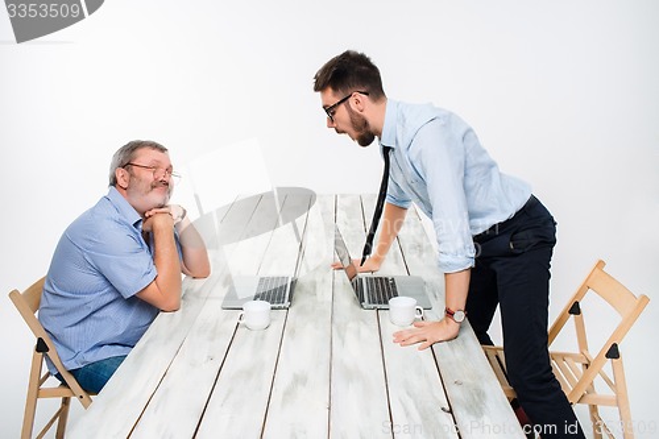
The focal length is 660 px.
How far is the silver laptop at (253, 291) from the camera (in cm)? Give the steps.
Edges: (226, 293), (293, 292)
Actual size ≈ 20.3 cm
Size in the image = √((293 - 226)² + (293 - 292)²) = 67 px
Distance = focal length · actual size / size in the image = 660 · 20.3 / 67 = 200.0 cm
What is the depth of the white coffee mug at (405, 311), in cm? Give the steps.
Edges: (388, 311), (423, 311)
Actual size ≈ 9.2 cm
Size in the image = 423 - 388 = 35 px
Distance = focal length · actual size / size in the image = 660 · 9.2 / 35 = 173.5 cm
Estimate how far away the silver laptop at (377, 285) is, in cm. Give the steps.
Edges: (334, 248), (432, 308)
Actual size ≈ 34.5 cm
Size in the image = √((432 - 334)² + (308 - 248)²) = 115 px
Distance = focal length · actual size / size in the image = 660 · 34.5 / 115 = 198.0 cm
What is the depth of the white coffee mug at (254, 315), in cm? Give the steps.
Edges: (240, 319), (270, 319)
Actual size ≈ 7.8 cm
Size in the image = 270 - 240 = 30 px
Distance = focal length · actual size / size in the image = 660 · 7.8 / 30 = 171.6 cm
